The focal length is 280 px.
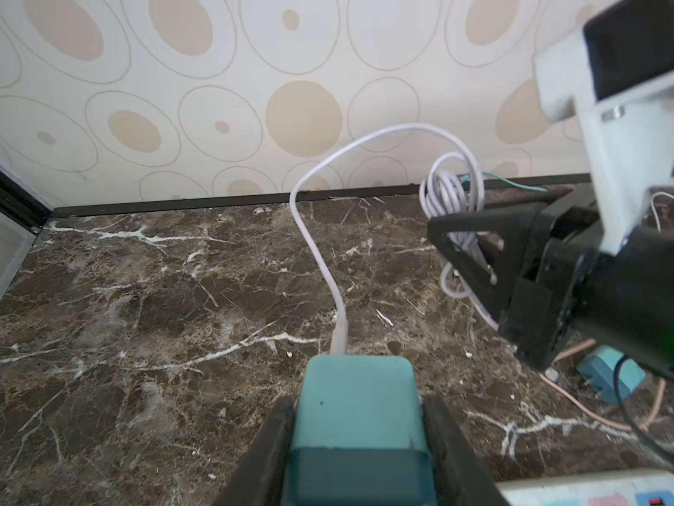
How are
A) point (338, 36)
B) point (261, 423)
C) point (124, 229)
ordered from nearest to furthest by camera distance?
point (261, 423)
point (338, 36)
point (124, 229)

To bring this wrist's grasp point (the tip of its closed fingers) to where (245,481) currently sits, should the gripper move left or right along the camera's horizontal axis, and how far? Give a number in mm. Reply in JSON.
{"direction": "left", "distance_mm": 26}

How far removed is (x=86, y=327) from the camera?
358 mm

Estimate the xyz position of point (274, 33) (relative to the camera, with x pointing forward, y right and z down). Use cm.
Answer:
(31.7, -6.7, -22.5)

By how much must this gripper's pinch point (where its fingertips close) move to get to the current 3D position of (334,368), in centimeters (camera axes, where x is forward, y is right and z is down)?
(0.6, -0.6, -1.3)

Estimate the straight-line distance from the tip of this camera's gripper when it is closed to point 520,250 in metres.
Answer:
0.113

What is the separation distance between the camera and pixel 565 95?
11.4cm

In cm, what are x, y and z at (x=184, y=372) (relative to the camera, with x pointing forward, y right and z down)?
(32.5, -16.7, 12.3)

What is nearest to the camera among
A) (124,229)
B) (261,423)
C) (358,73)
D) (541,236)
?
(541,236)

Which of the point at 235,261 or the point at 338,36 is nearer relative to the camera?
the point at 338,36

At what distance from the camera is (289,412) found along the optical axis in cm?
8.8

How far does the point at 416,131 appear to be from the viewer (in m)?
0.419

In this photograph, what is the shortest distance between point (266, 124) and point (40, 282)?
349mm

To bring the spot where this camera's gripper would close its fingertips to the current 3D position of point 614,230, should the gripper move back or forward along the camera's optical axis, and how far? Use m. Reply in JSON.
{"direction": "forward", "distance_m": 0.019}

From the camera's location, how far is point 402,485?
0.071 metres

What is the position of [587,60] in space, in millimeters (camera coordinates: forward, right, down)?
(105, 100, -71)

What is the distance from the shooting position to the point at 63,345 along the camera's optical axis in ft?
1.142

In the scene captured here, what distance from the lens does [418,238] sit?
40.4 cm

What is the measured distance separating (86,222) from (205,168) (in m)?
0.185

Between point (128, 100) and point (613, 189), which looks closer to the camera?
point (613, 189)

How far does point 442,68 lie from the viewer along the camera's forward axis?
1.148 ft

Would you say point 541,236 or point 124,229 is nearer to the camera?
point 541,236

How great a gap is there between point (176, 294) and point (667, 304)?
43.2 cm

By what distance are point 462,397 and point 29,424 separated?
44.6 centimetres

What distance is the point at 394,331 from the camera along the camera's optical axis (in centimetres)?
33.6

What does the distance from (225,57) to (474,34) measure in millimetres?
291

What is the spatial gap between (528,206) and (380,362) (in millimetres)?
115
